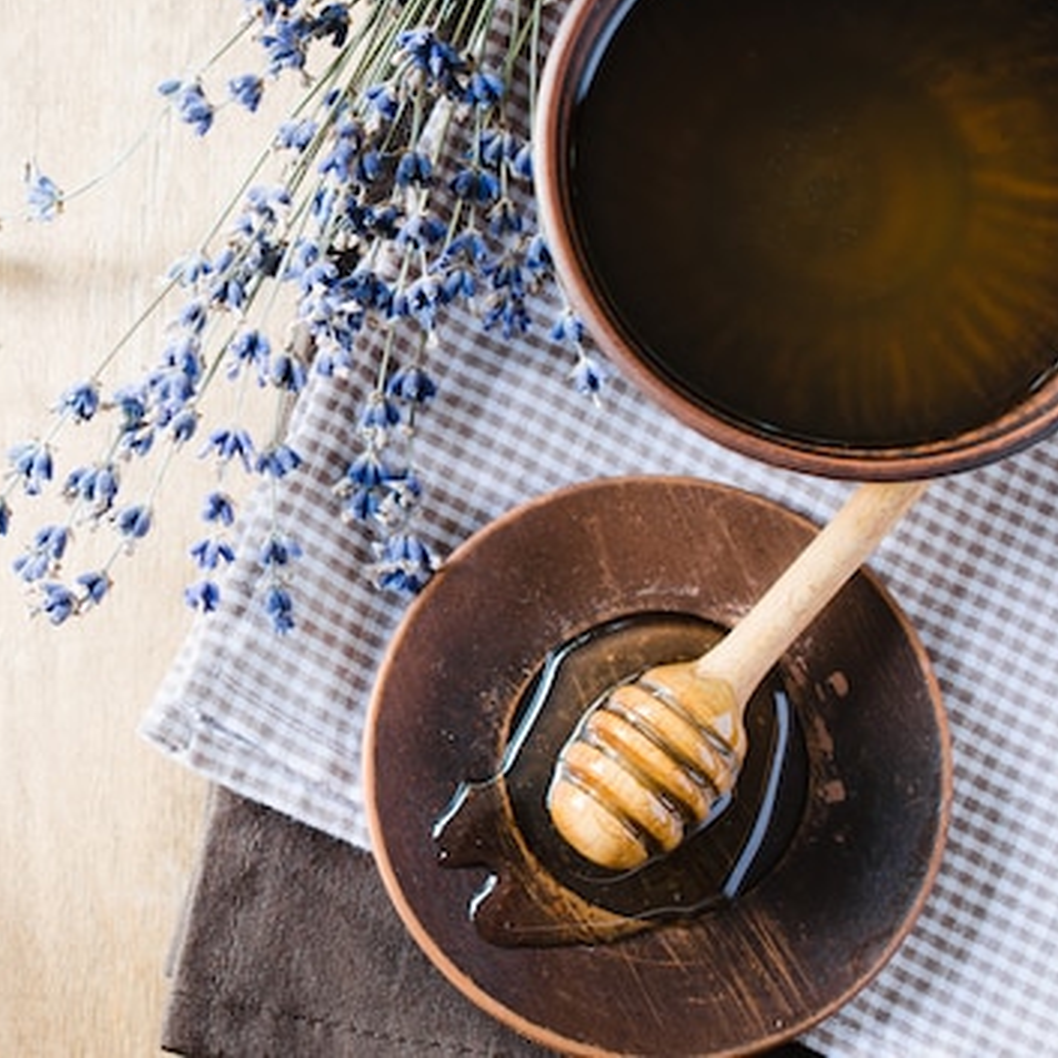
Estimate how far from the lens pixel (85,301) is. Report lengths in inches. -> Roughly 29.2 in
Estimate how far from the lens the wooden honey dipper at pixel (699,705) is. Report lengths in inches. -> Roughly 24.9 in
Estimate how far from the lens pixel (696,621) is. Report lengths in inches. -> Roughly 26.2 in
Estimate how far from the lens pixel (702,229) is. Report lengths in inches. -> Roughly 24.1 in
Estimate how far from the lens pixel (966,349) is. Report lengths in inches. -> Roughly 24.1 in
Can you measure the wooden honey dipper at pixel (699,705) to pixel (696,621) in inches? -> Roughly 1.5 in
